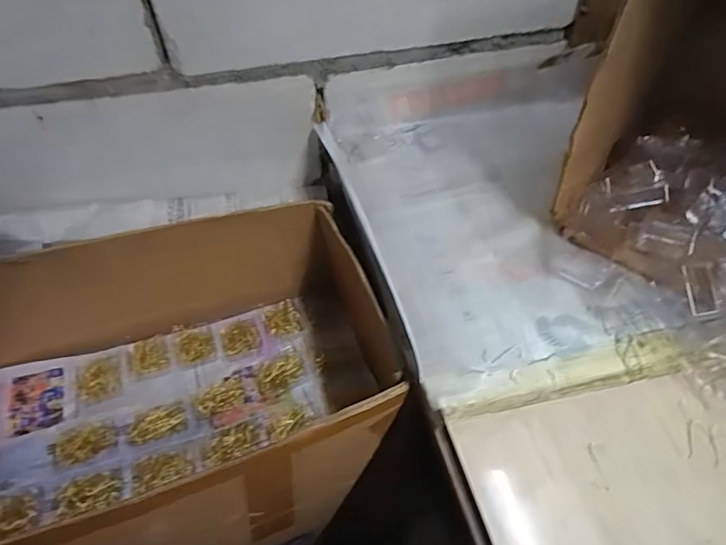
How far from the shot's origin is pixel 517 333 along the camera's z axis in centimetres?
51.5

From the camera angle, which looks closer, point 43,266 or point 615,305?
point 615,305

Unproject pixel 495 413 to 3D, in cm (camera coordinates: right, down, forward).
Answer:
(12.1, 12.9, 45.6)

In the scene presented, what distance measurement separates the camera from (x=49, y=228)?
2.337 ft

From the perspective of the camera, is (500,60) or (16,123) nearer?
(16,123)

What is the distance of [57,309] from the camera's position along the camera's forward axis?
2.178 ft

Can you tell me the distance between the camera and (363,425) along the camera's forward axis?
498 mm

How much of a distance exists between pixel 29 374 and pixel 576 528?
0.714 meters

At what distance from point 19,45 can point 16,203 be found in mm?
240

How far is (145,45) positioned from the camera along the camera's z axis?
0.639 m

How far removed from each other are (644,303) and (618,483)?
215 mm

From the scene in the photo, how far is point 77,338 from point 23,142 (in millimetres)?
281

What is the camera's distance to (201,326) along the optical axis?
2.602 ft

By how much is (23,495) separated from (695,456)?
71.0 cm

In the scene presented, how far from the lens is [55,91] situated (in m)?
0.650

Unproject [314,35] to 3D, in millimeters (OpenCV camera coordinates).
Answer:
(-66, -323, 681)

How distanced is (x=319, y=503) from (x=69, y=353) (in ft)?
1.405

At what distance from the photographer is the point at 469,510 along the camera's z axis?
40.7cm

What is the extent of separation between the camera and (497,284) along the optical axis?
1.837ft

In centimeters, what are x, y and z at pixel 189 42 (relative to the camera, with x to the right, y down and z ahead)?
(-22.4, -29.8, 64.7)

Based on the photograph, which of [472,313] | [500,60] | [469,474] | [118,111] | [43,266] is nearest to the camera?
[469,474]

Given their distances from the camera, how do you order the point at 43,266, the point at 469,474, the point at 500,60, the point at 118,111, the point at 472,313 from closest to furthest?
the point at 469,474 → the point at 472,313 → the point at 43,266 → the point at 118,111 → the point at 500,60

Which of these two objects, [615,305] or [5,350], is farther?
[5,350]
